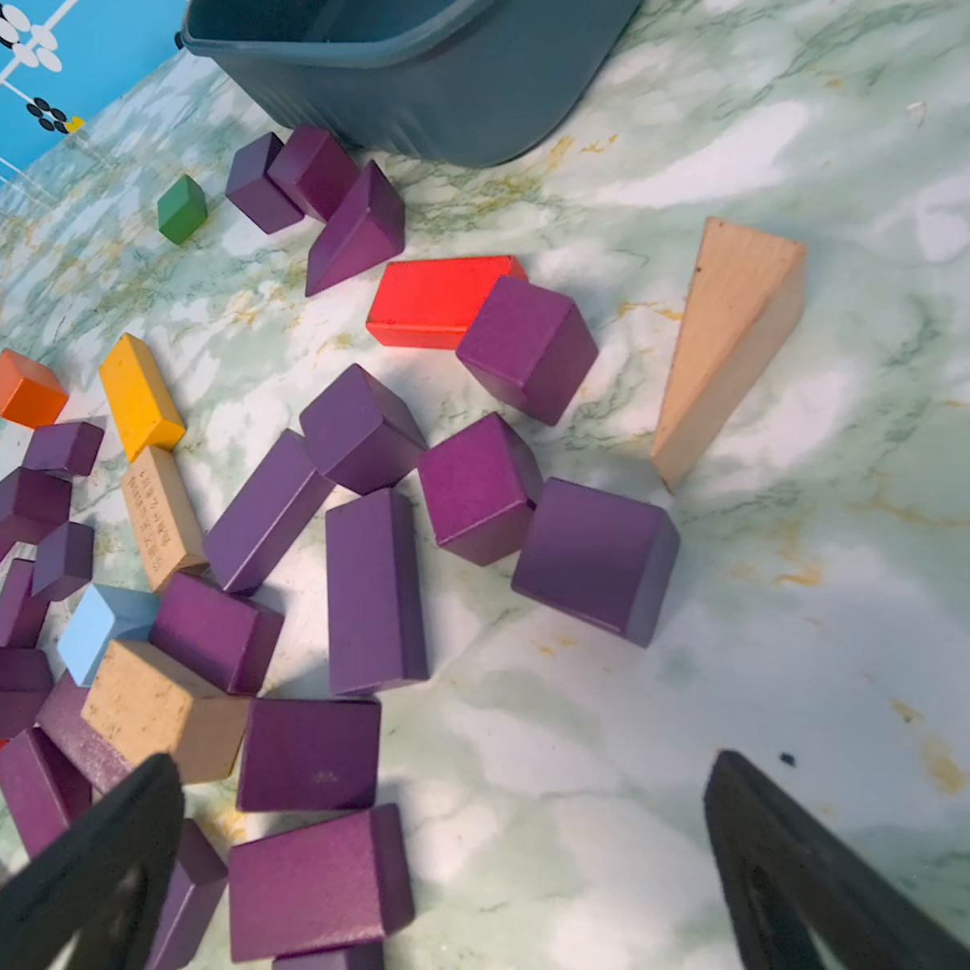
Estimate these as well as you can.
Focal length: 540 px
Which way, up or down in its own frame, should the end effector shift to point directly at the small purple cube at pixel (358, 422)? It's up.
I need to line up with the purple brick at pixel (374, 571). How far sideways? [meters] Approximately 0.019m to the left.
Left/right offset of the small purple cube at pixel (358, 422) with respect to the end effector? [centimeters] Something like 2.5cm to the left.
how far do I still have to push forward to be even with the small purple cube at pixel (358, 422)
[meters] 0.108m forward.
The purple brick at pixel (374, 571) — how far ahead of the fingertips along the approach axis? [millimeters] 84mm ahead.
